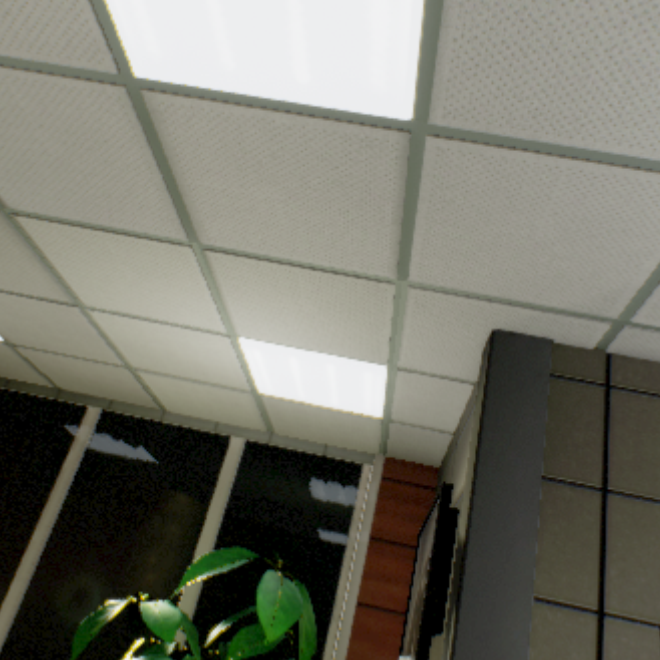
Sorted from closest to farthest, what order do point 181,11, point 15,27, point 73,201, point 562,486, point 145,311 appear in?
point 181,11
point 15,27
point 562,486
point 73,201
point 145,311

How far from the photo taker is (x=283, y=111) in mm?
2160

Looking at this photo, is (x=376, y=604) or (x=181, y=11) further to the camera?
(x=376, y=604)

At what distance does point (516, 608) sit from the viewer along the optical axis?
259cm

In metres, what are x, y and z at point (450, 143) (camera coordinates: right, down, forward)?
(0.40, -0.62, 2.09)

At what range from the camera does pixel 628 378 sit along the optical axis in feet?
9.92

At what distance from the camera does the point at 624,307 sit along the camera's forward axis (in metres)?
2.73

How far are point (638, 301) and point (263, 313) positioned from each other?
1.93 m

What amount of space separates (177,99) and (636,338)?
223 cm

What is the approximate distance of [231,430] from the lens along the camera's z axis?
229 inches

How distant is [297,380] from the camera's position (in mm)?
4430

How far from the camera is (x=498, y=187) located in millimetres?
2225

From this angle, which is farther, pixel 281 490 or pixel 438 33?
pixel 281 490

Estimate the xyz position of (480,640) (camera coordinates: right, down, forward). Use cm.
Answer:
(60, 122, 255)

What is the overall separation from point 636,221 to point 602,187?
0.22 m

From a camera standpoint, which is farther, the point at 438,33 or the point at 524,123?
the point at 524,123

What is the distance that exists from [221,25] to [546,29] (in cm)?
94

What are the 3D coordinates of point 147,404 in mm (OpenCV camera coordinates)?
(-1604, 645, 5849)

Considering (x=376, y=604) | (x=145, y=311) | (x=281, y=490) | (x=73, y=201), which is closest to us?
(x=73, y=201)

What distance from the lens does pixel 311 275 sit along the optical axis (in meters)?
3.10

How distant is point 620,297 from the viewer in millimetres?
2647

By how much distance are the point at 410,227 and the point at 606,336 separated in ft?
3.78

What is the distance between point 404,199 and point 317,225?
1.46 feet
